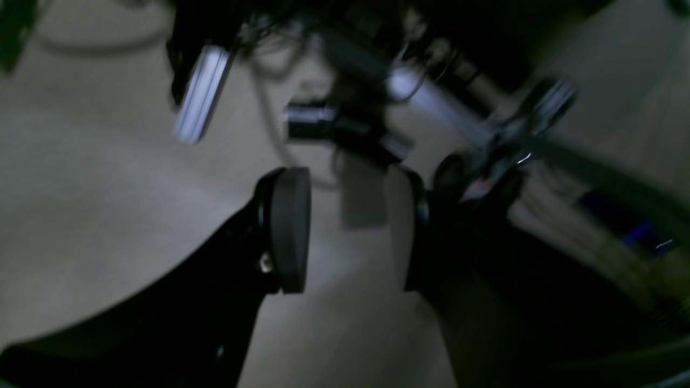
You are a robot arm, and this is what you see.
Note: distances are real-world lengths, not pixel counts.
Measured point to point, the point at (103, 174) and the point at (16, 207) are 53 millimeters apart.
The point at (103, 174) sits 157 millimeters from the camera.
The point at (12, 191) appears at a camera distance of 156 millimeters.
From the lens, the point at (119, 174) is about 158 millimeters away.
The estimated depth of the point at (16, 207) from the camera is 158 millimeters.
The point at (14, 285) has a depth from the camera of 179 millimeters.
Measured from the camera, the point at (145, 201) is 165 millimeters away.
